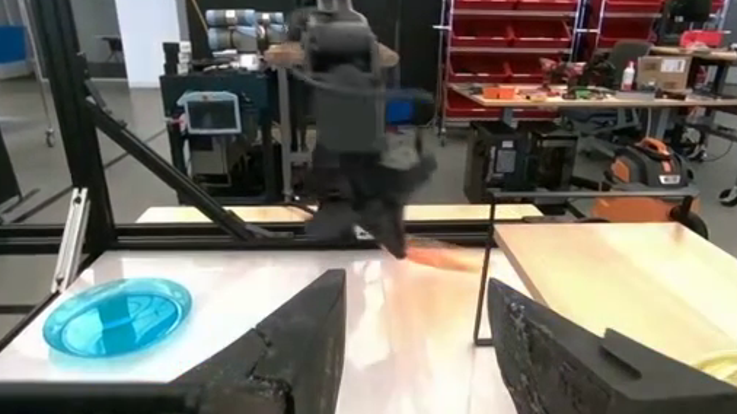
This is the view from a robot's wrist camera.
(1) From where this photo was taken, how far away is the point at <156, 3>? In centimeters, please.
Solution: Roughly 452.7 centimeters.
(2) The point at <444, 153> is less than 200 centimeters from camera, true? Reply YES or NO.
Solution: NO.
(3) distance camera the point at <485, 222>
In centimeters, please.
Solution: I'd say 80.6 centimeters.
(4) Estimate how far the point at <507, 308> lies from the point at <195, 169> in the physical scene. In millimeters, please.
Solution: Roughly 2983 millimeters in a straight line.
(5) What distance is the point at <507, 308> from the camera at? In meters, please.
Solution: It's about 0.091 meters away.
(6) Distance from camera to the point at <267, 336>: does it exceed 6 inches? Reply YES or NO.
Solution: NO.
